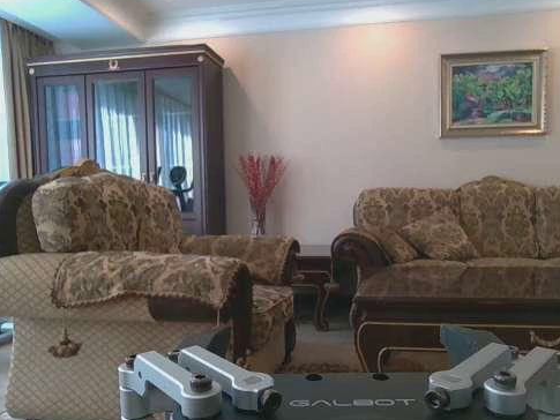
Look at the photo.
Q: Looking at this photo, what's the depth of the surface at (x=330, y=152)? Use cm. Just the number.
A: 366.9
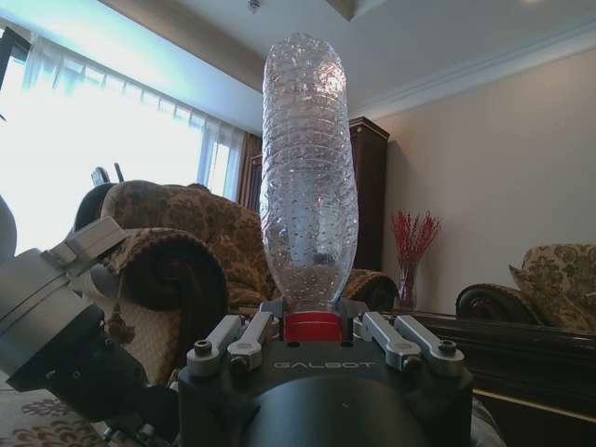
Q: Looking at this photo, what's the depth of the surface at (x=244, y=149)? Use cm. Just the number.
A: 416.8
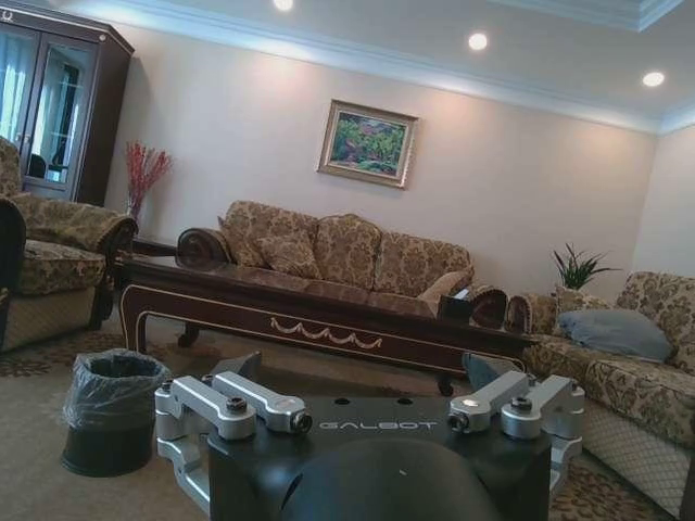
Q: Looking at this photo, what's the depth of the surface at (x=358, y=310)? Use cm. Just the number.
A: 165.6
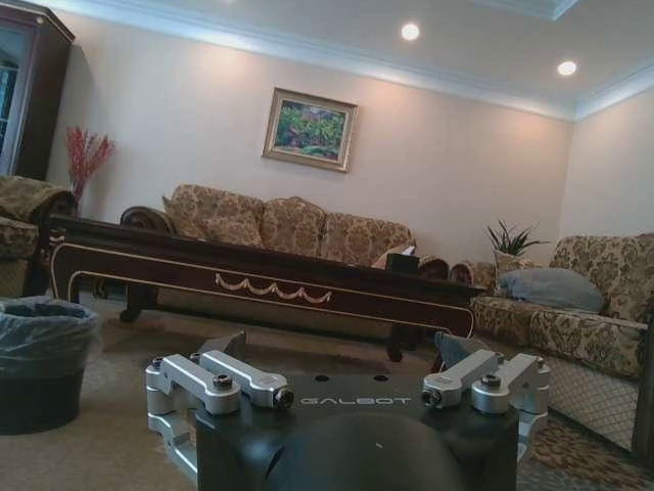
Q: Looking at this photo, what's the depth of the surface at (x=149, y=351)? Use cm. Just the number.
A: 165.7
